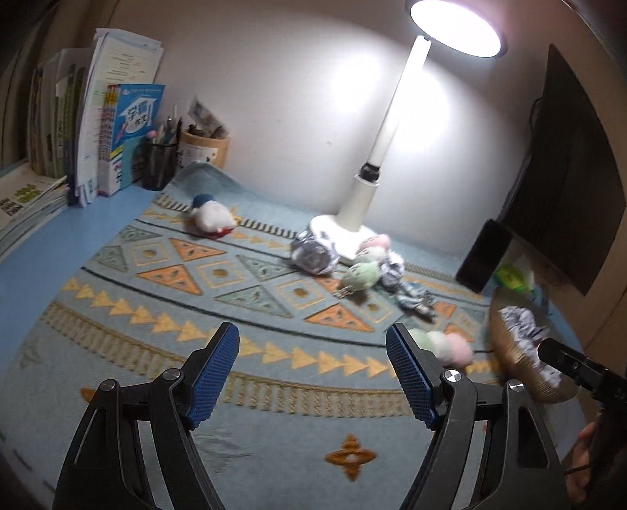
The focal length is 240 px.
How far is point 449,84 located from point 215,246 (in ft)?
1.733

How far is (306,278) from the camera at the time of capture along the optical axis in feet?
1.011

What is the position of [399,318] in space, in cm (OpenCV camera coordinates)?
(11.4, 8.3, 29.9)

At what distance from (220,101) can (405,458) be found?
573 millimetres

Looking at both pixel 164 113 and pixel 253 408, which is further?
pixel 164 113

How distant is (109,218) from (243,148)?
0.897 ft

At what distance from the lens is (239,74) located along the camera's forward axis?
344 millimetres

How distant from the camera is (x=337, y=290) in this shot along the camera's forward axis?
12.15 inches

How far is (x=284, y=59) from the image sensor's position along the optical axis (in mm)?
334

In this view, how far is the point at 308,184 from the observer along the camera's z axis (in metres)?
0.463

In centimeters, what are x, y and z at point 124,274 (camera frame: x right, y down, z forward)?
(-20.6, 2.0, 20.5)

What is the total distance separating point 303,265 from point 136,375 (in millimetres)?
231

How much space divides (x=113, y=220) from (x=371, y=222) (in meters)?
0.484

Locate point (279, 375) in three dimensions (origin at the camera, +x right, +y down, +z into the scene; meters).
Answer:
(-0.029, 0.101, 0.185)

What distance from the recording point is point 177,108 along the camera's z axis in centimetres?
35.7

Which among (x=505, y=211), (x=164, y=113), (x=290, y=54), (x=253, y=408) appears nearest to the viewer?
(x=253, y=408)

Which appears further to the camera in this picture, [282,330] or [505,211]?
[505,211]

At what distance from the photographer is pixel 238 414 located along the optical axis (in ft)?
0.473

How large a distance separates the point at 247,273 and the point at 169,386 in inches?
8.74

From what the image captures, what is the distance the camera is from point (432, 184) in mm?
464

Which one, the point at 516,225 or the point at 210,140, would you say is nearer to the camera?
the point at 210,140

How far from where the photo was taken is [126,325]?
0.162 m

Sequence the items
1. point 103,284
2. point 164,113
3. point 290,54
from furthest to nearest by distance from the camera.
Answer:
point 164,113 > point 290,54 > point 103,284
